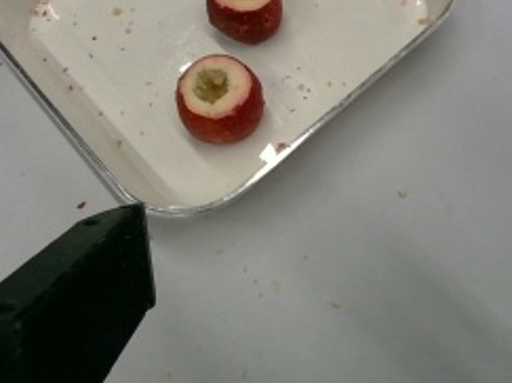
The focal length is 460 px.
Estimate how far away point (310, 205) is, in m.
0.16
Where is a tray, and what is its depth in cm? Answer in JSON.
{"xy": [93, 11], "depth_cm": 19.7}
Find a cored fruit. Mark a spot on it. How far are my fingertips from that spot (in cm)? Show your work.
Where the fingertips would meet: pixel (359, 219), depth ≈ 11.2 cm
Cored fruit: pixel (220, 102), depth ≈ 15.3 cm
Forward = object depth - fingertip depth = 15.3 - 11.2 = 4.1 cm
Right of the fingertips ≈ -4.3 cm
Down from the fingertips ≈ -3.6 cm
Straight-line distance = √(forward² + right² + down²) = √(4.1² + (-4.3)² + (-3.6)²) = 6.9 cm
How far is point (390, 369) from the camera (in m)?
0.14
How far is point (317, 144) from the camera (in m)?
0.17
